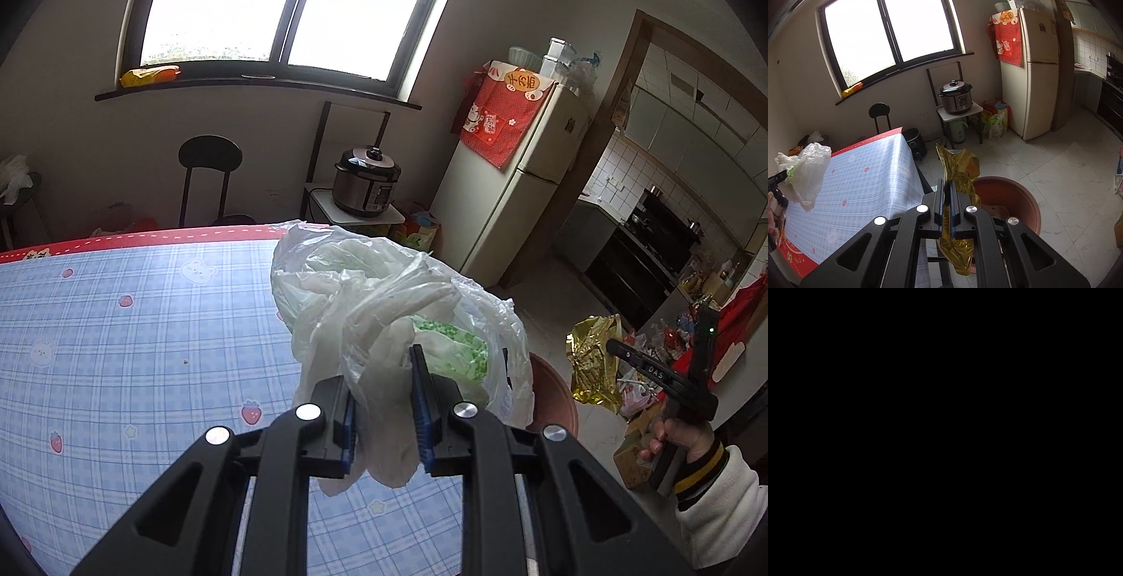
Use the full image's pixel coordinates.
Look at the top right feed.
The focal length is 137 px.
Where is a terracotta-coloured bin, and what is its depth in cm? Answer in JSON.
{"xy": [1019, 199], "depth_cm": 31.7}
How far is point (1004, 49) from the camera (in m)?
0.991
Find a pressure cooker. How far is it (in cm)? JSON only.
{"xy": [957, 97], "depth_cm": 108.3}
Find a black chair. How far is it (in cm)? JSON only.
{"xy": [878, 114], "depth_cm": 104.3}
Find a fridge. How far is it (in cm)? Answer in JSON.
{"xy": [1032, 78], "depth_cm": 87.3}
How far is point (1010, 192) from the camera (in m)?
0.339
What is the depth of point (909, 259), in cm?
3.8
